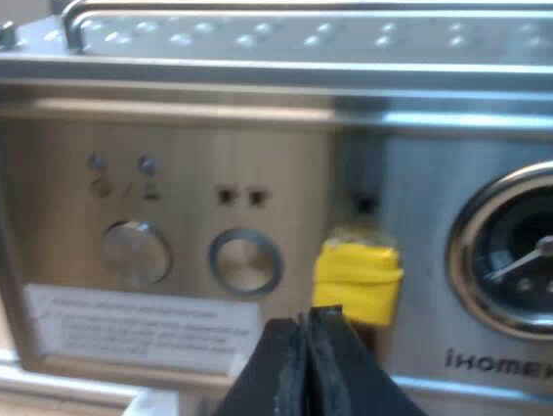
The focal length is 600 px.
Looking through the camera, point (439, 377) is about 160 mm away.
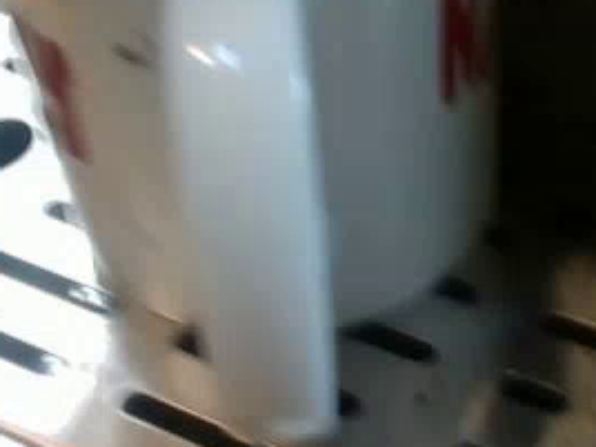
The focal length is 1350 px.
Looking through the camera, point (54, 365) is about 236 mm away.
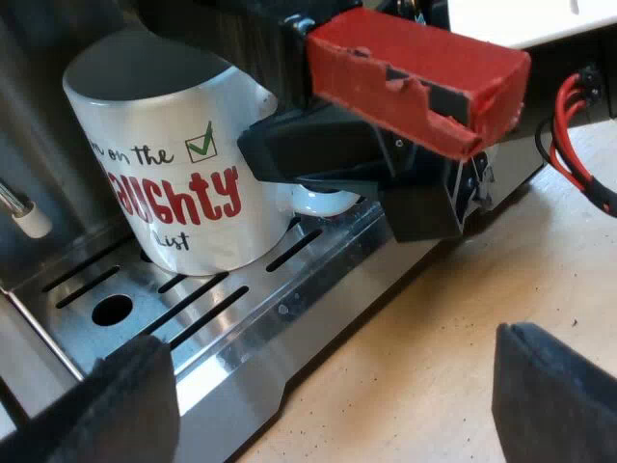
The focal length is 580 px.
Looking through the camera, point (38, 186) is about 280 mm away.
